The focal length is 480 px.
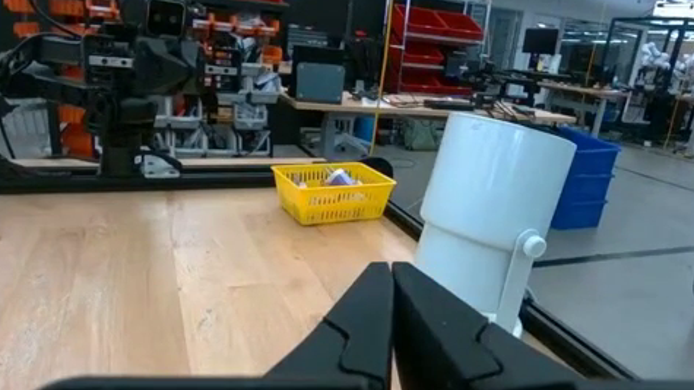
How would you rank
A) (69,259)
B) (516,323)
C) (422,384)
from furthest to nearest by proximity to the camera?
(69,259) > (516,323) > (422,384)

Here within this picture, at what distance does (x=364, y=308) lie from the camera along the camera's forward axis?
0.079 m

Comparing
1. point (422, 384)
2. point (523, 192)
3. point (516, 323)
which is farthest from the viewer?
point (516, 323)

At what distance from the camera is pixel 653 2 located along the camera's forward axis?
502.4 centimetres

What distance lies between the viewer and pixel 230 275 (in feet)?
1.640

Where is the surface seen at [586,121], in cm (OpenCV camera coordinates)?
(263.0, -80.1, 522.7)

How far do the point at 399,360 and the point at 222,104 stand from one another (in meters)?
2.396

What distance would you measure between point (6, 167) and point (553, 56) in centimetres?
513.1

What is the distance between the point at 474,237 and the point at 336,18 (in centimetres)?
394.6

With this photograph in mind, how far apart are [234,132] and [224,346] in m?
2.148

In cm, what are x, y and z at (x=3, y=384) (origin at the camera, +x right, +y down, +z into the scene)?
(-23.7, 13.1, 32.0)

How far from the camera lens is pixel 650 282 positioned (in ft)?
8.215

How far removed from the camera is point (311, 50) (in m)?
2.318

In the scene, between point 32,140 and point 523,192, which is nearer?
point 523,192

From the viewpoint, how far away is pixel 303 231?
63.2cm

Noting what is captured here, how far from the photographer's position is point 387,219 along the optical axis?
0.706 meters

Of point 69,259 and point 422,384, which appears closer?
point 422,384

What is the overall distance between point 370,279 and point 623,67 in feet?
19.588

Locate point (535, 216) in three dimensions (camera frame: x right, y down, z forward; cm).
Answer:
(14.6, 1.7, 36.8)

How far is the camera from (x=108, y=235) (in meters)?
0.557

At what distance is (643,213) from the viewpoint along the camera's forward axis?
3.628 metres

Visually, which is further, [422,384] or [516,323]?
[516,323]

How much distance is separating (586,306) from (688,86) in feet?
13.148
